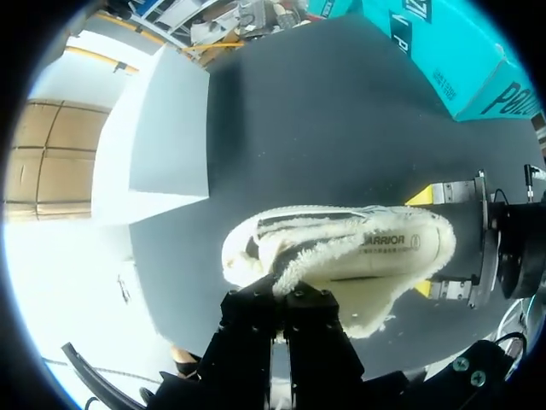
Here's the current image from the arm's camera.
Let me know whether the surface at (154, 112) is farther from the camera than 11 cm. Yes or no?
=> yes
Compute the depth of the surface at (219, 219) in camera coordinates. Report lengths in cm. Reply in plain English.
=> The depth of the surface at (219, 219) is 26.9 cm.
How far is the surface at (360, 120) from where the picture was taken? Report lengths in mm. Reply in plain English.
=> The surface at (360, 120) appears at a camera distance of 192 mm.
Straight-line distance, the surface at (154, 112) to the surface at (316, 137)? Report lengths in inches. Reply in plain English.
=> Taking depth into account, the surface at (154, 112) and the surface at (316, 137) are 8.9 in apart.
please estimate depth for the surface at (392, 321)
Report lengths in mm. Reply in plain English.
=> The z-distance from the camera to the surface at (392, 321) is 171 mm.
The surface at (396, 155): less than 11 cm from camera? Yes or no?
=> no
